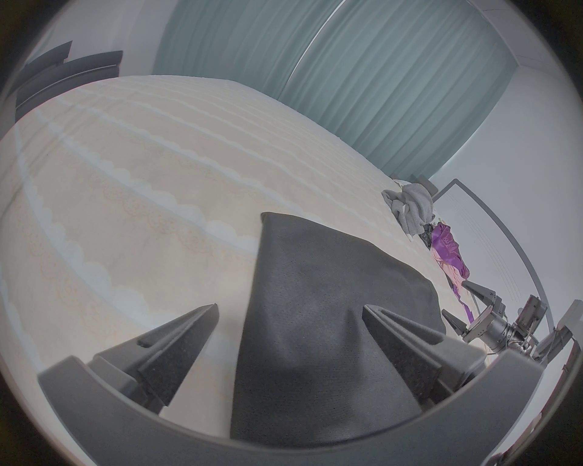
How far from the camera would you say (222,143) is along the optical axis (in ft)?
0.65

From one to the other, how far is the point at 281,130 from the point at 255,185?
0.29 meters

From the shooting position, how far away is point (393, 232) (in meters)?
0.32

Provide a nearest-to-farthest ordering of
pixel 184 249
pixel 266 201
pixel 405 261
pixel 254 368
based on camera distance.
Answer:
pixel 254 368, pixel 184 249, pixel 266 201, pixel 405 261

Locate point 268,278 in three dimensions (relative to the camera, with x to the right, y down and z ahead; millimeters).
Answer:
(-15, 31, 104)

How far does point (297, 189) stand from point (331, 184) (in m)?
0.11

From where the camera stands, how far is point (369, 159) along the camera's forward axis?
4.373 ft

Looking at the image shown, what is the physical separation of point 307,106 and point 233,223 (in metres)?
1.48

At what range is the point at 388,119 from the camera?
1.05 metres

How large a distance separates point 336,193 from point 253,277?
228mm

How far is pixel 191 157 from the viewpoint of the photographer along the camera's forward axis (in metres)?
0.15

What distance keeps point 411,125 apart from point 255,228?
171.3 centimetres

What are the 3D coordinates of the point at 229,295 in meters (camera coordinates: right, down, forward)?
(-0.039, 0.040, 0.093)

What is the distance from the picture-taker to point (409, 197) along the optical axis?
1.377 ft

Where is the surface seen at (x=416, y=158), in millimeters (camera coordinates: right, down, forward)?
(1245, -739, 1208)

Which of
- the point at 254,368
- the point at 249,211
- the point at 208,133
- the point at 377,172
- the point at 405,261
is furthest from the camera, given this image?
the point at 377,172

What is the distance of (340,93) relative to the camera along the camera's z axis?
3.288 ft

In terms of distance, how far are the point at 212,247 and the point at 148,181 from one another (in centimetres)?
8.9

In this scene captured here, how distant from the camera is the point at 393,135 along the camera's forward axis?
44.43 inches

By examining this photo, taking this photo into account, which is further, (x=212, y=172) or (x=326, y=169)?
(x=326, y=169)

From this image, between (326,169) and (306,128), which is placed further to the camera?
(306,128)

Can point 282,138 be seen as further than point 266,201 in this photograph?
Yes

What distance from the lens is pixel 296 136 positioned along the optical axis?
40.7cm
